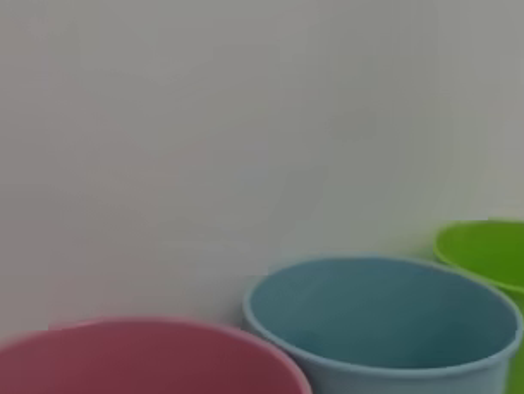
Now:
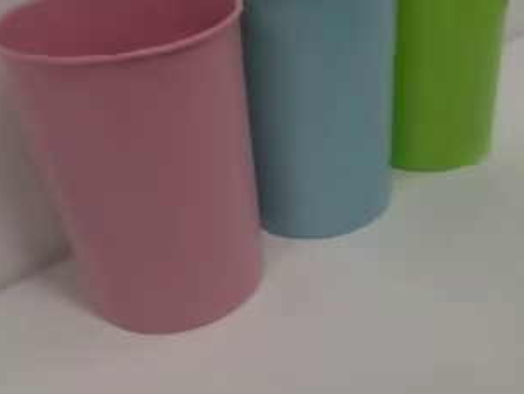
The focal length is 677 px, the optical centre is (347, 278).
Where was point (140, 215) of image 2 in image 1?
out of view
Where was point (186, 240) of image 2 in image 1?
out of view
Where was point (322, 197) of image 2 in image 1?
out of view
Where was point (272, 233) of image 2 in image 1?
out of view
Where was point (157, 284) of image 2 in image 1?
out of view
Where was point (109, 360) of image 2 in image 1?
out of view
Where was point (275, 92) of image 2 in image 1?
out of view
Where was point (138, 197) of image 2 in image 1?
out of view
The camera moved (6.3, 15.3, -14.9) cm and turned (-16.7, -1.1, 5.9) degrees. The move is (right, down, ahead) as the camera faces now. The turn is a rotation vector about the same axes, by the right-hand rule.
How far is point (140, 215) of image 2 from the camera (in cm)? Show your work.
Match in image 1: out of view, so can't triangulate
Depth ≈ 46.1 cm
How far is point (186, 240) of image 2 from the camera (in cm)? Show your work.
Match in image 1: out of view, so can't triangulate
Depth ≈ 48.4 cm
